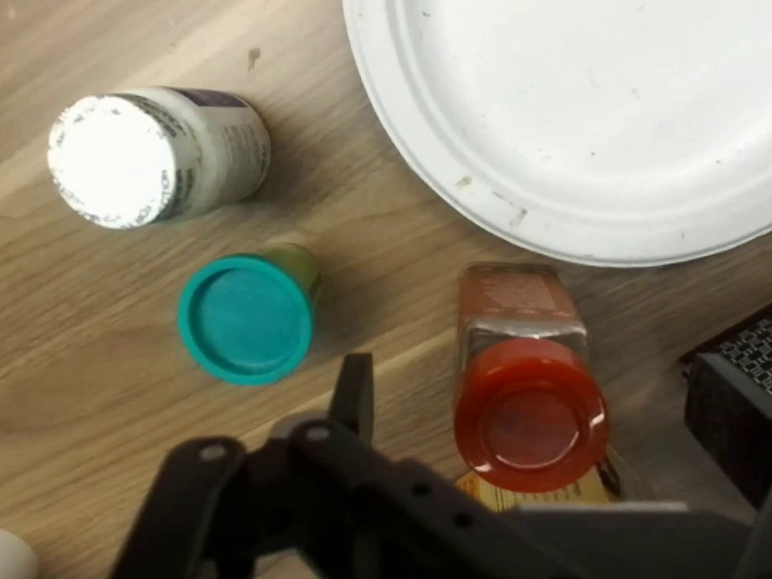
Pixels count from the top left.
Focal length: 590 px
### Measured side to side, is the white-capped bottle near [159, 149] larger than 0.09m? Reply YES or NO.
NO

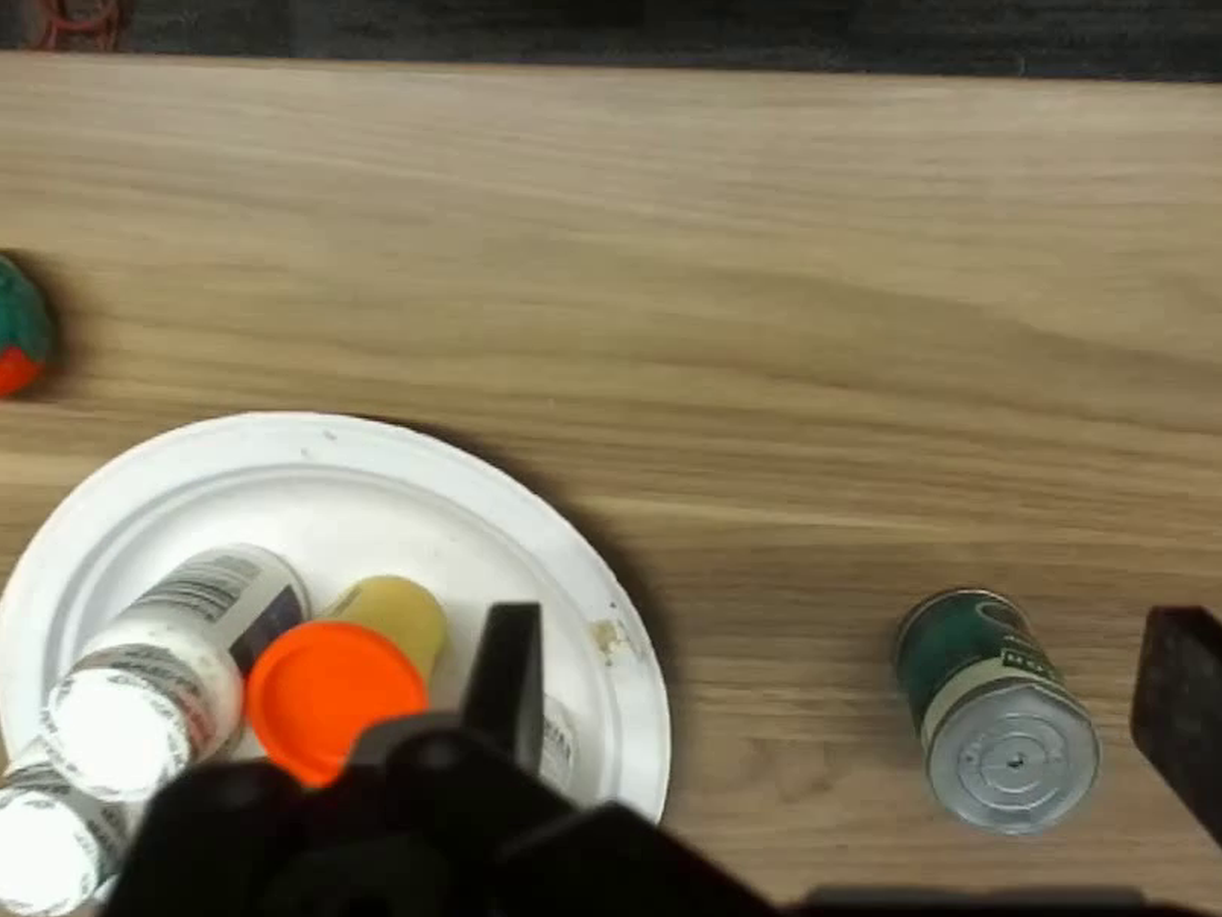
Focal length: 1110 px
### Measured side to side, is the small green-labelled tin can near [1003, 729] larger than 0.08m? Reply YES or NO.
NO

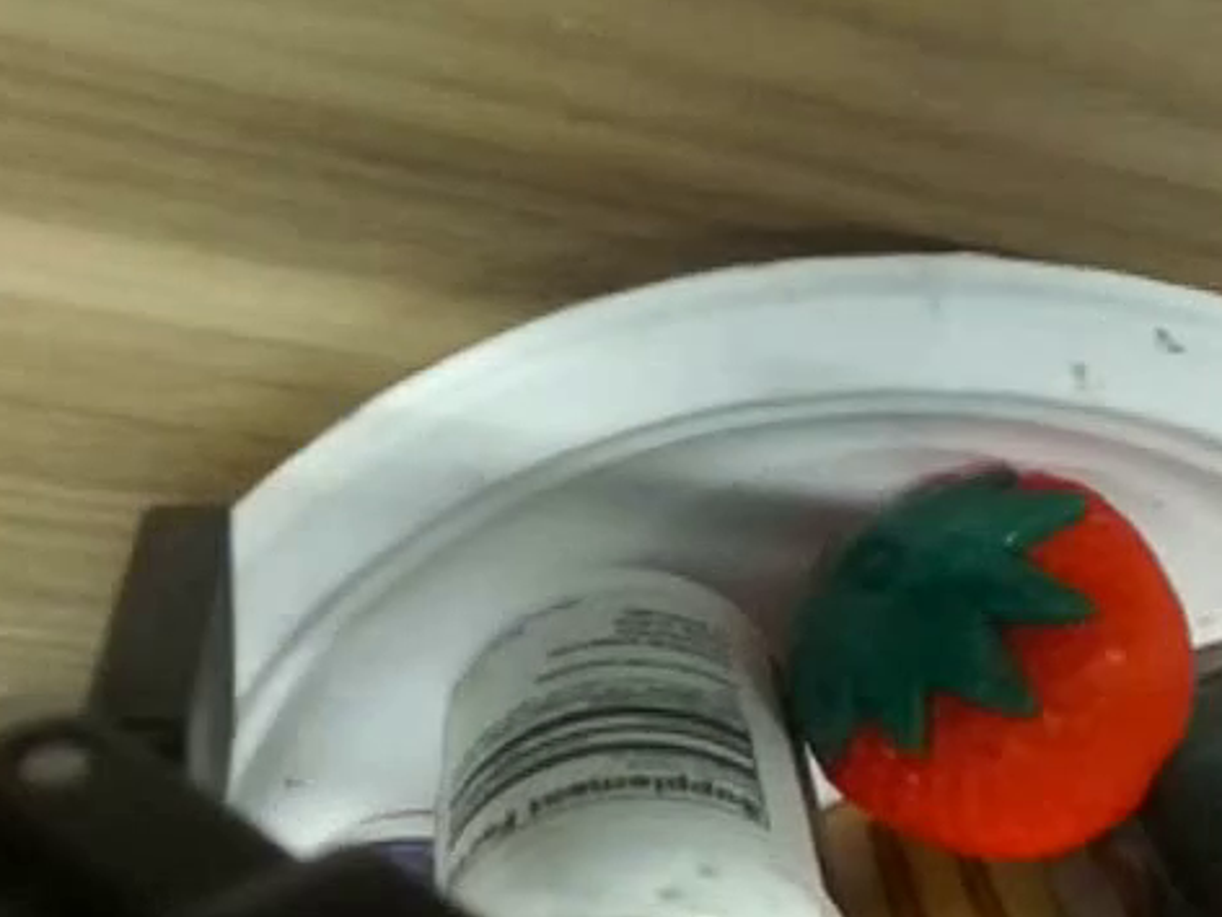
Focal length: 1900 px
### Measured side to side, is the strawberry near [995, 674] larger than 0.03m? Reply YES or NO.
YES

